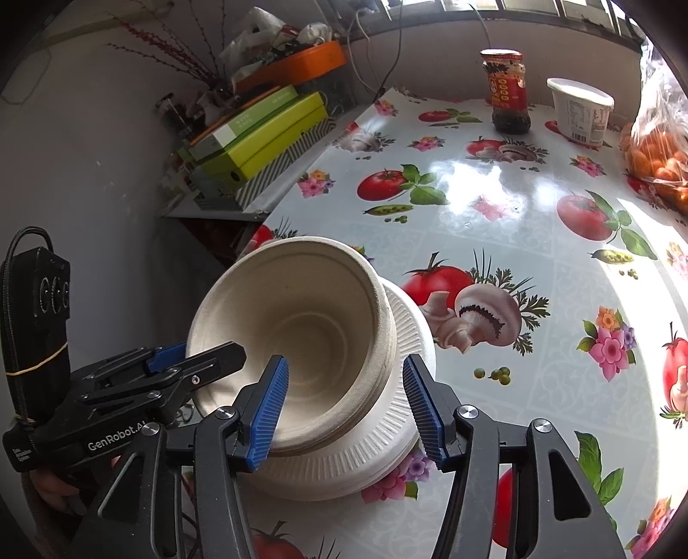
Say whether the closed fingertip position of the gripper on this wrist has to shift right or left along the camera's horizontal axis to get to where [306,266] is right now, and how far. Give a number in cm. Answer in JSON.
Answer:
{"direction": "left", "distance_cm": 2.6}

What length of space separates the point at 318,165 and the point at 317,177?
0.88 inches

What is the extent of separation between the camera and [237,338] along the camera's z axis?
0.574 ft

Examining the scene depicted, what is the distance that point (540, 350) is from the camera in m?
0.142

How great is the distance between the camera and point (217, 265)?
1103mm

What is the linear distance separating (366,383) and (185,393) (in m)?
0.094

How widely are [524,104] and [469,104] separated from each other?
19.0cm

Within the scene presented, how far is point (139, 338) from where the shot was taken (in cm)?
84.6

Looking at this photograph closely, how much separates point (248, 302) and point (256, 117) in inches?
17.93

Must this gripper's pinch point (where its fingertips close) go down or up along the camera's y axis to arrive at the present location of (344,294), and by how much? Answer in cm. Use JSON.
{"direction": "up", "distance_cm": 3.5}

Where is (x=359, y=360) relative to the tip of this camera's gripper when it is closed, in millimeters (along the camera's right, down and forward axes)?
(9, 5, 28)

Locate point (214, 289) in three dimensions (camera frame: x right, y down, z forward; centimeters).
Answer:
(-9.0, -0.2, 17.0)

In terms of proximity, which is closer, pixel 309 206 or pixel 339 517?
pixel 339 517

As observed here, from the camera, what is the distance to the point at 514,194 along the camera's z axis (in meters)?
0.224

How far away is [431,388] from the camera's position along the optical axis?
0.292 feet

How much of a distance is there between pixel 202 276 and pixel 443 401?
1179 mm

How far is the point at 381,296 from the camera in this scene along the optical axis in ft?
0.438

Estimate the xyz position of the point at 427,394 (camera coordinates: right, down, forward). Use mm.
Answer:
(30, 37, 87)

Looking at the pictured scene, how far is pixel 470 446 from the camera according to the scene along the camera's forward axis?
5.9cm

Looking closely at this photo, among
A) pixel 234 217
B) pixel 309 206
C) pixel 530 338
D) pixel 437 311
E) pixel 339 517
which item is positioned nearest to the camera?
pixel 339 517

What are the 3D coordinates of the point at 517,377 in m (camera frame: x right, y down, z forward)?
(0.114, 0.056, 0.140)

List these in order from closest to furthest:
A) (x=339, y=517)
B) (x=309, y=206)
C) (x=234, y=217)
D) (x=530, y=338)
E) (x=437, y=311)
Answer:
(x=339, y=517) < (x=530, y=338) < (x=437, y=311) < (x=309, y=206) < (x=234, y=217)

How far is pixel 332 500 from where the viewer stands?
0.138 m

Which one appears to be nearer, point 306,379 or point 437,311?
point 306,379

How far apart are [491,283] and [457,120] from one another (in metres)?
0.365

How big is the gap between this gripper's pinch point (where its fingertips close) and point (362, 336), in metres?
0.033

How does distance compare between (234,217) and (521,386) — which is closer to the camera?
(521,386)
